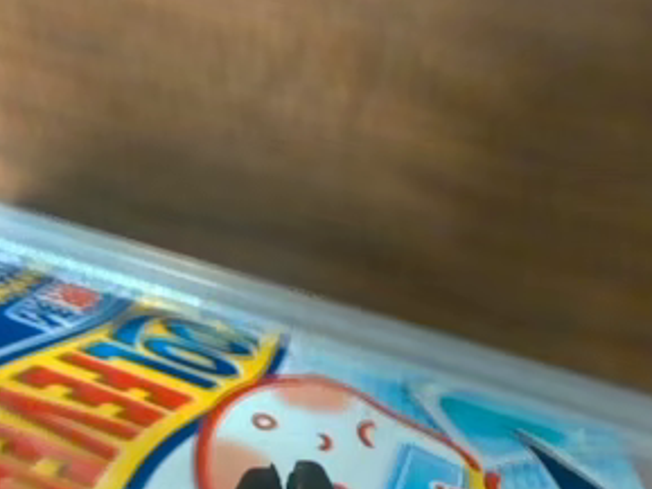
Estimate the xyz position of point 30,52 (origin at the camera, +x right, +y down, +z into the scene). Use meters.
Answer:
(-0.083, -0.054, 0.200)

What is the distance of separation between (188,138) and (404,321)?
7.6 cm

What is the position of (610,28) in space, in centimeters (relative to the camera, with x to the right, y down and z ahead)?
(7.4, -5.6, 19.5)

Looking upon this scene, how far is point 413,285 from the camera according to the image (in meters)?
0.196

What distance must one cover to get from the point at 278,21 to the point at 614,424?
13.9cm

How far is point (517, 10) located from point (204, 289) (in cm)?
11.1

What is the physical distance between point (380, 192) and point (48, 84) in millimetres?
97

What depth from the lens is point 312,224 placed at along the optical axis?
0.197 meters

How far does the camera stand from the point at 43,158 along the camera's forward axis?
19.9cm

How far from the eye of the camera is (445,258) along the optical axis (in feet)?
0.641

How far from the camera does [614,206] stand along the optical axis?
194 mm

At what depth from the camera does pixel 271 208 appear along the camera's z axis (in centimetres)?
19.7

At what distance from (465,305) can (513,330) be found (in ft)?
0.045

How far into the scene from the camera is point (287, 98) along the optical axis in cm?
19.7

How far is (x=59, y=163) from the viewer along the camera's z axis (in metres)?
0.199

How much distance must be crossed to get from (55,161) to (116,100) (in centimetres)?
2.4

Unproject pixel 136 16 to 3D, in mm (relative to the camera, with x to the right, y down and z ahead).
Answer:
(-52, -63, 199)

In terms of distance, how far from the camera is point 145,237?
0.650 feet
